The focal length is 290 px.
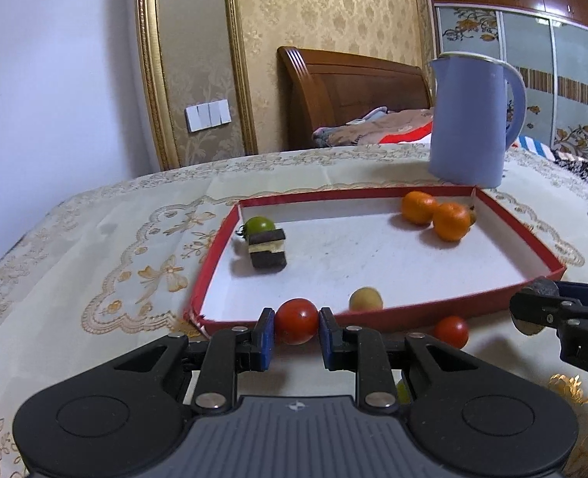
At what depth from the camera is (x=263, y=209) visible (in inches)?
13.68

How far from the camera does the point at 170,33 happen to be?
0.72m

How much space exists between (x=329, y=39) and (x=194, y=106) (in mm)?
957

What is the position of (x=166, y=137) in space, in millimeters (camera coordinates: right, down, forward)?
(-416, -334, 840)

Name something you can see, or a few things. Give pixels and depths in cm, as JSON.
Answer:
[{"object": "red-rimmed white tray", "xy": [492, 292], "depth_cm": 17.5}, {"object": "green tomato", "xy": [259, 224], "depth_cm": 29.2}, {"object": "yellowish fruit", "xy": [365, 299], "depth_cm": 20.0}, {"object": "lavender kettle", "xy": [472, 119], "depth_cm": 38.4}, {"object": "red tomato", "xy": [296, 320], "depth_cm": 13.9}]

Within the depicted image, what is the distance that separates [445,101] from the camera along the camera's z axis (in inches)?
16.11

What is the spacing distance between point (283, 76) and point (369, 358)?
1358 millimetres

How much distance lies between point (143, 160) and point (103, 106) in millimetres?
256

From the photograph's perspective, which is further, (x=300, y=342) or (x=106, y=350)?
(x=106, y=350)

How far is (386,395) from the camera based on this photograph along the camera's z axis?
0.06 metres

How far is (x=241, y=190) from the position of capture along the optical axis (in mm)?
479

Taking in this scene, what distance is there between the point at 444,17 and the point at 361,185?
3.76 meters

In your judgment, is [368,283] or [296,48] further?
[296,48]

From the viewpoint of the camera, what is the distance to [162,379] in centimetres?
6.4

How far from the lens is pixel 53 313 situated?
0.24 metres

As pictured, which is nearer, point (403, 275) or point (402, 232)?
point (403, 275)

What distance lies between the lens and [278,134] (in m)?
1.26

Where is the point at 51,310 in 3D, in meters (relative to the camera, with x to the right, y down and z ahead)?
(-0.282, 0.081, 0.241)
